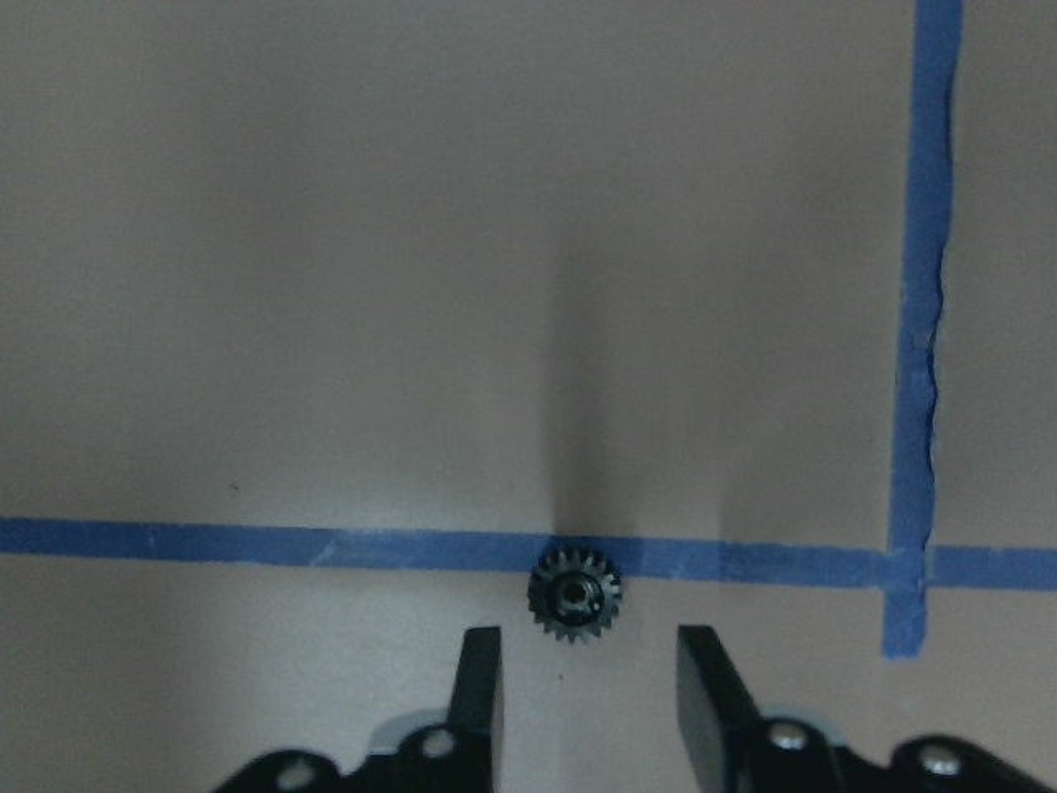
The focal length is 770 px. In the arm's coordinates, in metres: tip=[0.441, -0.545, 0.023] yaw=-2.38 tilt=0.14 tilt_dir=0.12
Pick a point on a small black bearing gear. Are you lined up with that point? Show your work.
Small black bearing gear: at (573, 585)
Spot straight below the gripper: (593, 634)
Error right in the picture ≈ -0.005 m
Error up in the picture ≈ 0.013 m
Picture right, in the arm's axes = (cos(yaw), sin(yaw)) = (cos(-2.38), sin(-2.38)) = (-0.724, -0.690)
Picture up, in the arm's axes = (-sin(yaw), cos(yaw)) = (0.690, -0.724)
Move = error right × picture right + error up × picture up = -0.005 × (-0.724, -0.690) + 0.013 × (0.690, -0.724) = (0.013, -0.006) m
New position = tip + move = (0.441, -0.545) + (0.013, -0.006) = (0.454, -0.551) m
Distance to move = √(0.013² + (-0.006)²) = 0.014 m
Lined up (within 0.02 m)? 0.014 < 0.02, so yes
